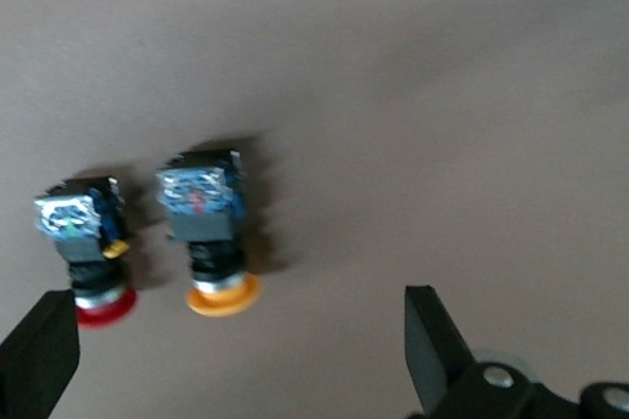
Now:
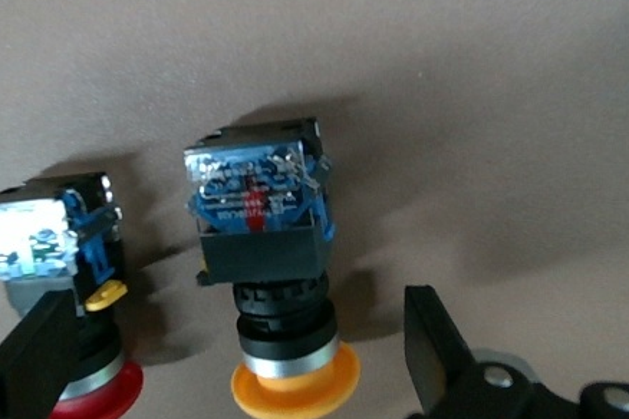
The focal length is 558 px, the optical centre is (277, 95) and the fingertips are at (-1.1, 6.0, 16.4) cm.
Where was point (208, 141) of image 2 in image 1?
[171, 165]
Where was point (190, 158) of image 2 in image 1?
[161, 174]
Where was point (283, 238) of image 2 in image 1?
[212, 218]
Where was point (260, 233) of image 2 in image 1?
[200, 215]
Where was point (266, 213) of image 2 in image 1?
[203, 205]
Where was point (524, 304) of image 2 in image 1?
[354, 249]
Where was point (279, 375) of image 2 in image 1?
[212, 290]
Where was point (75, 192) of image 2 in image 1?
[96, 189]
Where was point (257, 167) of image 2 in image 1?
[197, 181]
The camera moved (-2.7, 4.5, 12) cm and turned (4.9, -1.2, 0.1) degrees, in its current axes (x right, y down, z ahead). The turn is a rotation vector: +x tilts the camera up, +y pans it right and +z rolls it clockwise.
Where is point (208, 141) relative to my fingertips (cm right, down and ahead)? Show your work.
Match in image 1: (171, 165)
Lens distortion: small
Without the rotation = (171, 165) rotated by (-4.9, 1.2, -0.1) degrees = (182, 214)
Disparity in y = 214 - 141 = 73 px
Pixels from centre = 214 - 95 = 119 px
Depth = (focal length × move down - pixels from centre × move ahead) / disparity = (558 × 4.5 - 119 × 12) / 73 = (2511 - 1428) / 73 = 1083 / 73 = 14.8 cm
Right of the camera = (x - centre x) × depth / focal length = (208 - 277) × 14.8 / 558 = -1.8 cm
Down from the camera = (y - centre y) × depth / focal length = (141 - 95) × 14.8 / 558 = 1.2 cm
Offset = (right, down, depth) - fingertips = (-1.8, 1.2, 14.8) - (-1.1, 6.0, 16.4) = (-0.7, -4.8, -1.6) cm
Would closing now pinch that exact spot? no
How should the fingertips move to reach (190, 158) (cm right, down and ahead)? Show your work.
Match in image 1: (161, 174)
Lens distortion: small
Without the rotation = (161, 174) rotated by (-4.9, 1.2, -0.1) degrees = (172, 223)
Disparity in y = 223 - 158 = 65 px
Pixels from centre = 223 - 95 = 128 px
Depth = (focal length × move down - pixels from centre × move ahead) / disparity = (558 × 4.5 - 128 × 12) / 65 = (2511 - 1536) / 65 = 975 / 65 = 15.0 cm
Right of the camera = (x - centre x) × depth / focal length = (190 - 277) × 15.0 / 558 = -2.3 cm
Down from the camera = (y - centre y) × depth / focal length = (158 - 95) × 15.0 / 558 = 1.7 cm
Offset = (right, down, depth) - fingertips = (-2.3, 1.7, 15.0) - (-1.1, 6.0, 16.4) = (-1.2, -4.3, -1.4) cm
Would closing now pinch that exact spot? no
